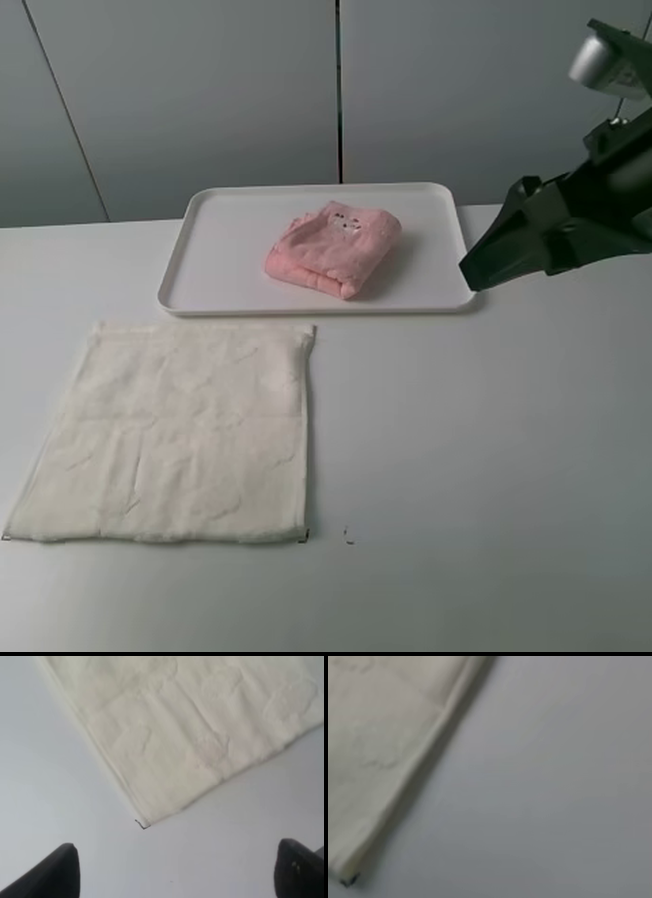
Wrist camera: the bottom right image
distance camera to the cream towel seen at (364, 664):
0.370 m
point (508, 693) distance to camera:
0.346 m
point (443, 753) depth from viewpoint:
0.354 m
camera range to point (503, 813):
0.339 m
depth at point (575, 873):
0.321 m
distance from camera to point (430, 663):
0.361 m
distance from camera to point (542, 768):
0.334 m
